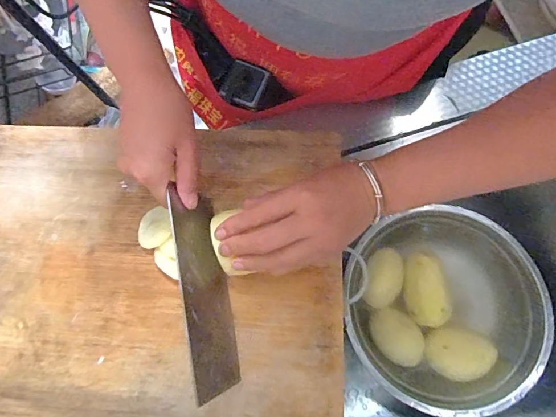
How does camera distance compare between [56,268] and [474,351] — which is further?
[474,351]

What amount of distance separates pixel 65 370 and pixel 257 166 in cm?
28.1

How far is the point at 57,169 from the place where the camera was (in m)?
0.427

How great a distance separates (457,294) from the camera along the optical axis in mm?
570

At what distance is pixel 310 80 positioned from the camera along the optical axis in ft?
1.336

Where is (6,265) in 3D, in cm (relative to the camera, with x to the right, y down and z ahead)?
(-29.6, 6.0, 41.1)

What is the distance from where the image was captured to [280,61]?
38.8 cm

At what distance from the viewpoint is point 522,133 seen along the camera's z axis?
280mm

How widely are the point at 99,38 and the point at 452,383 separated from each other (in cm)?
56.6

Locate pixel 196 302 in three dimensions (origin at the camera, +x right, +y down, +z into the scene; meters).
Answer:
(-0.070, 0.078, 0.334)

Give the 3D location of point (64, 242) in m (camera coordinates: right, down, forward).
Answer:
(-0.234, 0.036, 0.413)

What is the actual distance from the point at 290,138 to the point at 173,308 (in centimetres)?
21.8

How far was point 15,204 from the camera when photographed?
0.423 metres

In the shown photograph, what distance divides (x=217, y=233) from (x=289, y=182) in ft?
0.345

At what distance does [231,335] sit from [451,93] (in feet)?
1.236

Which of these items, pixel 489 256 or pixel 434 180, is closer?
pixel 434 180

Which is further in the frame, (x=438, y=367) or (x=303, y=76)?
(x=438, y=367)

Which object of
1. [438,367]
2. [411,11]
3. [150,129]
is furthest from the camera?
[438,367]

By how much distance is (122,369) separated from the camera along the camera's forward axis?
389 mm

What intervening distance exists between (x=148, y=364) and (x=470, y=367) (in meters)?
0.405

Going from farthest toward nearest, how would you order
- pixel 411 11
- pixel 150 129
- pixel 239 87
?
1. pixel 239 87
2. pixel 150 129
3. pixel 411 11

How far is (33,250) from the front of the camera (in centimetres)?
41.3

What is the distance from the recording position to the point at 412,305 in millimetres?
535
